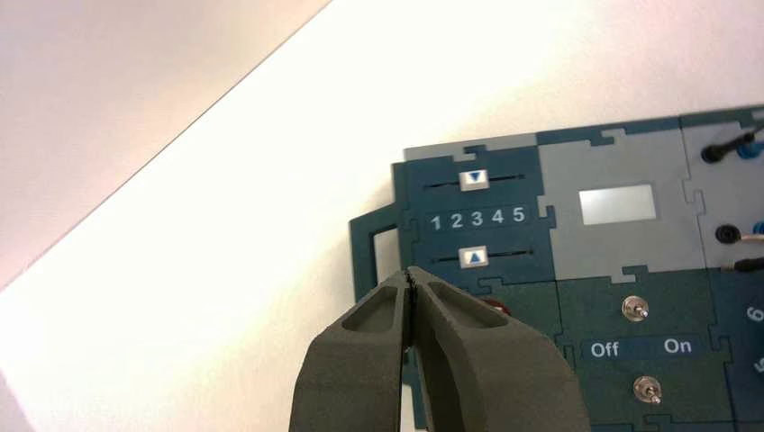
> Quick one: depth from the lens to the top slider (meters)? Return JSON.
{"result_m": 0.286}
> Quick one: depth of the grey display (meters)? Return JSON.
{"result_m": 0.276}
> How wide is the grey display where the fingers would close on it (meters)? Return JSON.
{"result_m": 0.025}
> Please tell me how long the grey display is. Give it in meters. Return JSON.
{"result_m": 0.049}
